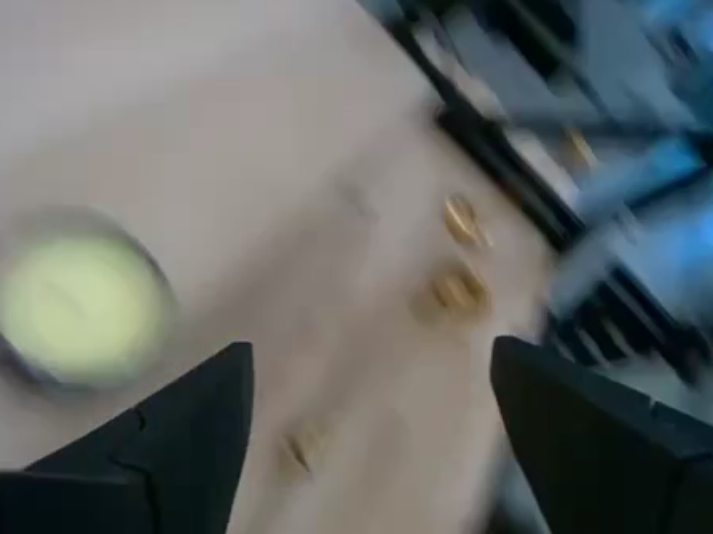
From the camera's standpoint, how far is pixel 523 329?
61.3 centimetres

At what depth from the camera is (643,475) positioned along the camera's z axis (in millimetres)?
66

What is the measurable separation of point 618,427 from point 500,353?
0.036m

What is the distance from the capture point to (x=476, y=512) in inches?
18.12

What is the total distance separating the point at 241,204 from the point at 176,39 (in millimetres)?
109

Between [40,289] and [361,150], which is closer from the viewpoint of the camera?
[40,289]

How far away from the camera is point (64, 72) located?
0.780 feet

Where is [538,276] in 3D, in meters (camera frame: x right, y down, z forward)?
(0.231, 0.012, 0.676)

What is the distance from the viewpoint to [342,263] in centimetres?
49.0

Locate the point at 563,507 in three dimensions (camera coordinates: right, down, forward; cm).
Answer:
(3.3, 3.8, 8.4)

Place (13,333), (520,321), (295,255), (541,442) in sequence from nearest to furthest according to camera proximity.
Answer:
(541,442) → (13,333) → (295,255) → (520,321)

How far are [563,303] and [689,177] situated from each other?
7.74 inches

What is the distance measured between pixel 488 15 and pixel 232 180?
0.796 metres

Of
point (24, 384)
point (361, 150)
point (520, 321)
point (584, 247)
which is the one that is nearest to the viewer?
point (24, 384)

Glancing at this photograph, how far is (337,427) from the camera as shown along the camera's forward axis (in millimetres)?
414

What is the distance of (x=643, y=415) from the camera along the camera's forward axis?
0.238 feet

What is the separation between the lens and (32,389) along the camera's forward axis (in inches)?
6.96

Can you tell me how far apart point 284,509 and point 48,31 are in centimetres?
32.8

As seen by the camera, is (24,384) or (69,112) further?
(69,112)

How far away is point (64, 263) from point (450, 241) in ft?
1.571

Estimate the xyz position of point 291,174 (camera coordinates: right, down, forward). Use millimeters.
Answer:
(-38, -53, 295)

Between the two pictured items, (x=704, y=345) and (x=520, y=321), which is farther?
(x=704, y=345)

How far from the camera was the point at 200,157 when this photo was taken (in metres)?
0.264
